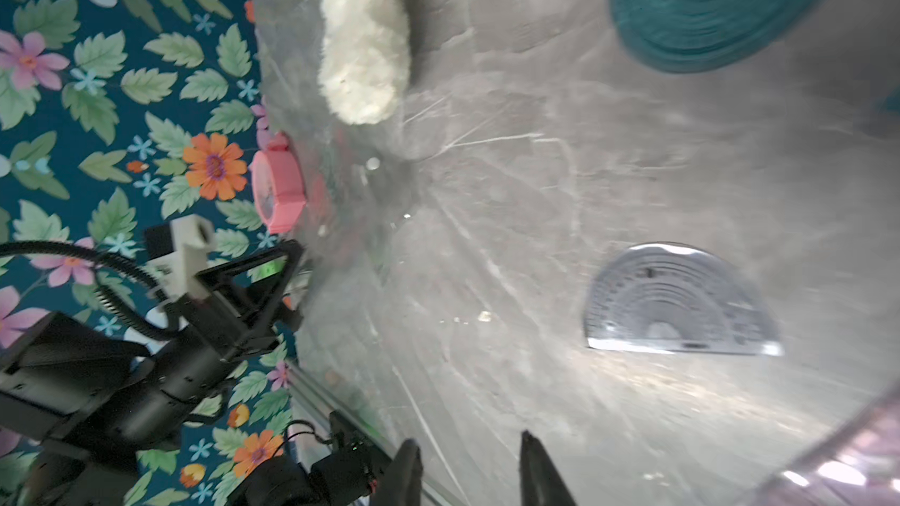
The left/right gap between the gripper fingers and the purple ruler measures 172 millimeters to the right.
According to the wrist camera, the purple ruler sits relative to the claw's center line at 52 millimeters down.
